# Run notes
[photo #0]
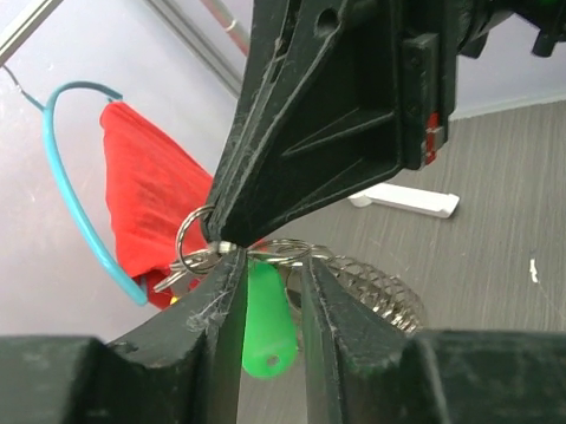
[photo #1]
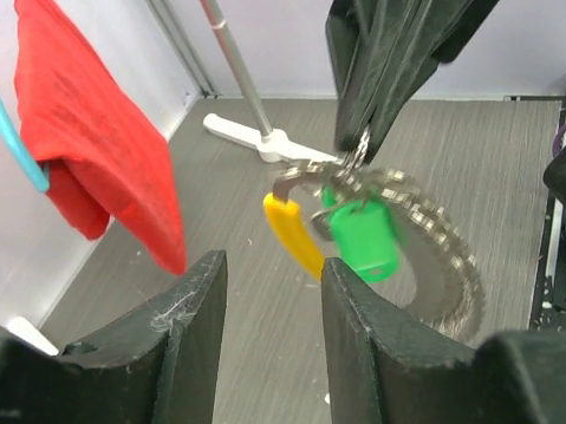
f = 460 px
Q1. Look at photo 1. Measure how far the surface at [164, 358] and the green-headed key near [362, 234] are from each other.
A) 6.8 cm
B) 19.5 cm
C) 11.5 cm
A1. C

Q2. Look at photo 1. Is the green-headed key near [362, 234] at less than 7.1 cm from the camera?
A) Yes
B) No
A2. B

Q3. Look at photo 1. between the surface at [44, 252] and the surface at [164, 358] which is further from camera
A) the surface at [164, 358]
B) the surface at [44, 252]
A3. B

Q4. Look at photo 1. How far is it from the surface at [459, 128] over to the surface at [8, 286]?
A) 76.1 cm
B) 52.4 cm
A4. A

